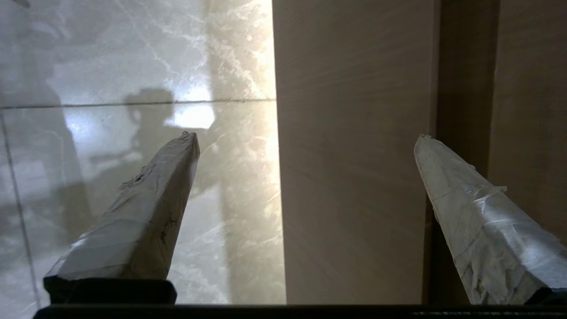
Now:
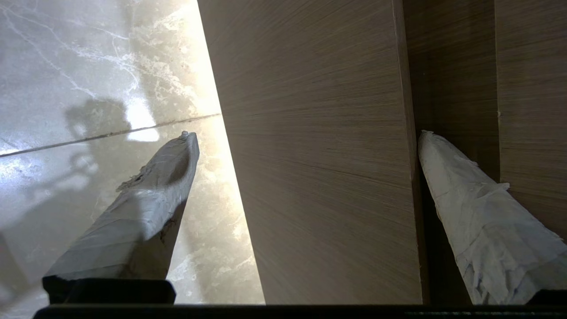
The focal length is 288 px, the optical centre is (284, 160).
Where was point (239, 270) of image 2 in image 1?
[263, 247]
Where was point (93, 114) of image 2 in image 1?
[165, 82]
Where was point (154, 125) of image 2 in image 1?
[212, 100]
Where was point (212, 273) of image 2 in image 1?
[238, 243]
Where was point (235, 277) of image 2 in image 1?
[258, 252]
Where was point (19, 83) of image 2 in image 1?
[114, 48]
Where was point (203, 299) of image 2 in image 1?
[227, 265]
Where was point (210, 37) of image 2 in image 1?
[280, 23]
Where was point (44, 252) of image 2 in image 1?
[106, 193]
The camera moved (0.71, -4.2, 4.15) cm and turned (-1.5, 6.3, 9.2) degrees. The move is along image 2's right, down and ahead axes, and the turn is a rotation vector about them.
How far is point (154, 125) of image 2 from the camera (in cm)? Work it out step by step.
Match in image 1: (212, 100)
Lens distortion: small
Without the rotation = (212, 100) rotated by (1.5, -6.3, -9.2) degrees = (167, 105)
Shift in y = 105 - 125 = -20 px
Pixels from centre = 105 - 160 = -55 px
Depth = (focal length * move down - pixels from centre * move ahead) / shift = (288 * (-4.2) - (-55) * 4.15) / (-20) = (-1209.6 - (-228.25)) / (-20) = -981.35 / (-20) = 49.1 cm
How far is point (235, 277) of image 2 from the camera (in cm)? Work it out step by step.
Match in image 1: (258, 252)
Lens distortion: small
Without the rotation = (258, 252) rotated by (1.5, -6.3, -9.2) degrees = (241, 250)
Shift in y = 250 - 277 = -27 px
Pixels from centre = 250 - 160 = 90 px
Depth = (focal length * move down - pixels from centre * move ahead) / shift = (288 * (-4.2) - 90 * 4.15) / (-27) = (-1209.6 - 373.5) / (-27) = -1583.1 / (-27) = 58.6 cm
